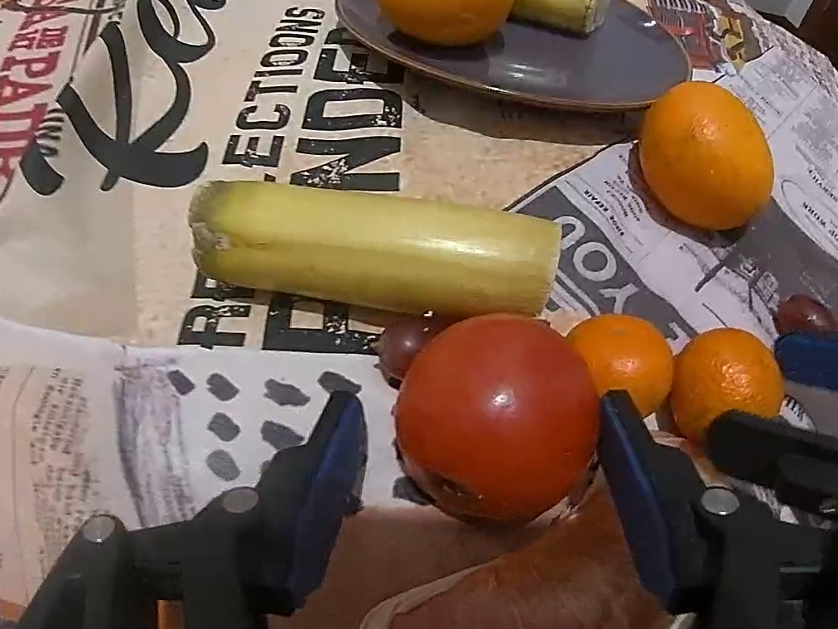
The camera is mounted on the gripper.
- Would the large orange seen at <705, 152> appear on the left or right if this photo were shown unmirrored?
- Right.
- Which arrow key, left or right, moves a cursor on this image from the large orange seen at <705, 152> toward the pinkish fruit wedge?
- Left.
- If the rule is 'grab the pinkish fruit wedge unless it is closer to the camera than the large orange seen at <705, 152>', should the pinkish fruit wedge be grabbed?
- No.
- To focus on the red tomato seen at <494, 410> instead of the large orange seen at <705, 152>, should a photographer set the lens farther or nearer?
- Nearer.
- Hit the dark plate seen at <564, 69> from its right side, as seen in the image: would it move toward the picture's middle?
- Yes.
